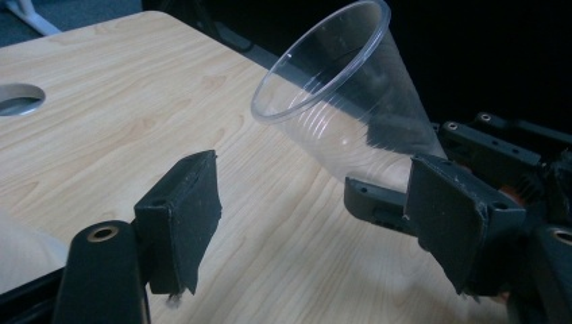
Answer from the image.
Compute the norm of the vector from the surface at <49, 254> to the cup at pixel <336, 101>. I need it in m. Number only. 0.218
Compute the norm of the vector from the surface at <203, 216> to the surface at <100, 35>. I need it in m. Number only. 0.406
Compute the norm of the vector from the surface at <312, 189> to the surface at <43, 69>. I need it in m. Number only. 0.316
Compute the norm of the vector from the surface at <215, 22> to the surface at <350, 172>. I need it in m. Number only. 1.510
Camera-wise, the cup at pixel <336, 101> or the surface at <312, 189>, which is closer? cup at pixel <336, 101>
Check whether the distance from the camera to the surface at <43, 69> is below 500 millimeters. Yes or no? Yes.
